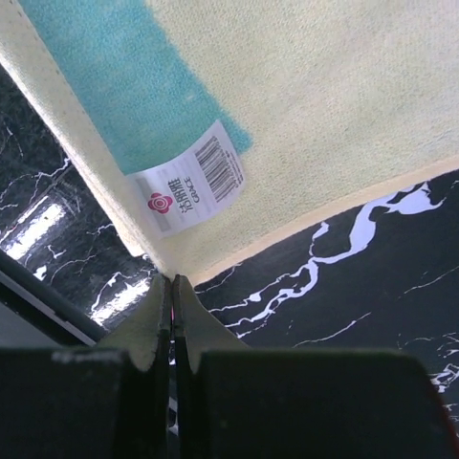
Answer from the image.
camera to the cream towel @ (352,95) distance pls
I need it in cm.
It's 14.7 centimeters away.
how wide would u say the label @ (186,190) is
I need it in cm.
About 3.0 centimeters.
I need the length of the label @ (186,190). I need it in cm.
I make the label @ (186,190) about 4.6 centimeters.
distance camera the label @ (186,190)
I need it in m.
Approximately 0.159 meters.
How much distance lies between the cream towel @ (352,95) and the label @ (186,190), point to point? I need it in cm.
Best guess: 7.6 centimeters.
